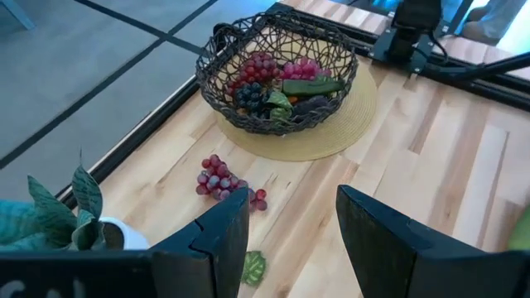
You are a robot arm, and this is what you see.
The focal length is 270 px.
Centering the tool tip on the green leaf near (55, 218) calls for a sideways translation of 252 mm left.
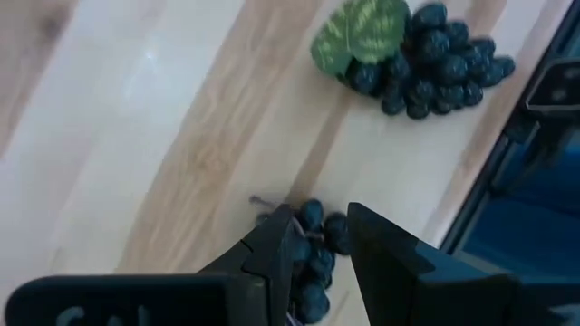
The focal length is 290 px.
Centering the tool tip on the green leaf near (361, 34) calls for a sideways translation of 28 mm right.
